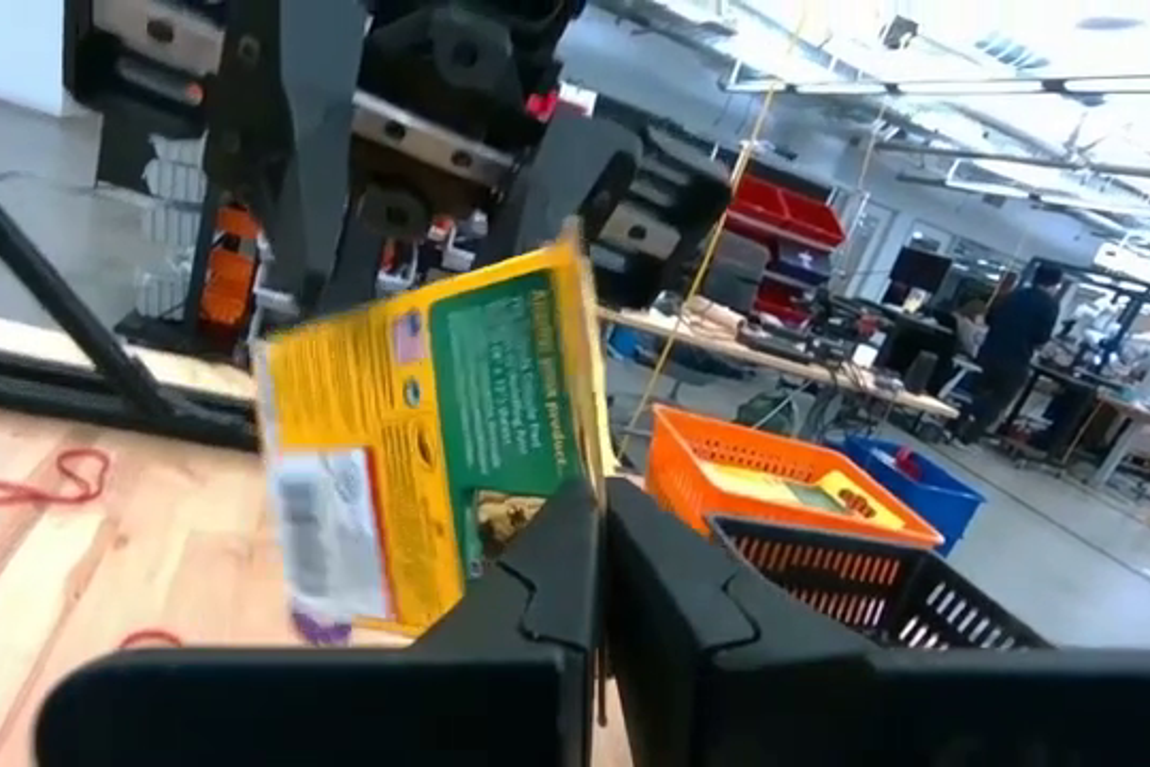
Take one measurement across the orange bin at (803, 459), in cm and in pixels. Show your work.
Real span ≈ 16.8 cm
Edges: (650, 461), (935, 531)
Apparent span = √((935 − 650)² + (531 − 461)²) = 293 px
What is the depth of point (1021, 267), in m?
5.039
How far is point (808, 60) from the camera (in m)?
4.902
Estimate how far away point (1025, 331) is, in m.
4.733
